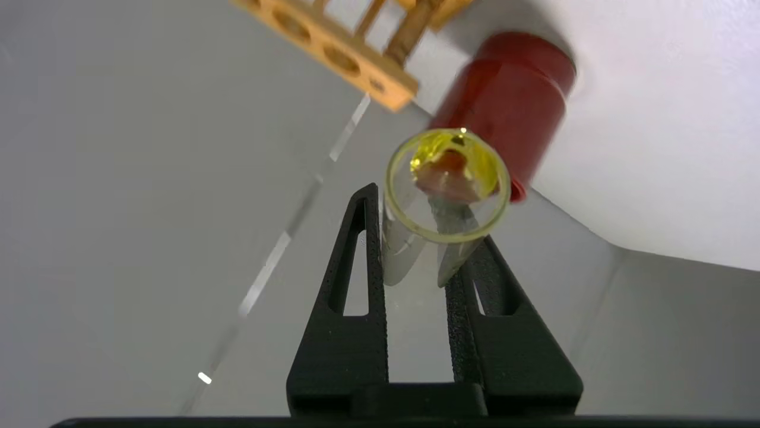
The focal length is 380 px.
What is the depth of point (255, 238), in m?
0.398
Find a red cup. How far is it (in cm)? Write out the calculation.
Location: (510, 90)
Edges: (457, 79), (553, 135)
Span in the image = √((553 − 457)² + (135 − 79)²) = 111 px
Physical span ≈ 7.2 cm
Distance from the camera = focal length × physical span / span in the image = 380 × 7.2 / 111 = 24.6 cm
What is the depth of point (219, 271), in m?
0.391
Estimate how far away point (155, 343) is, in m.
0.379
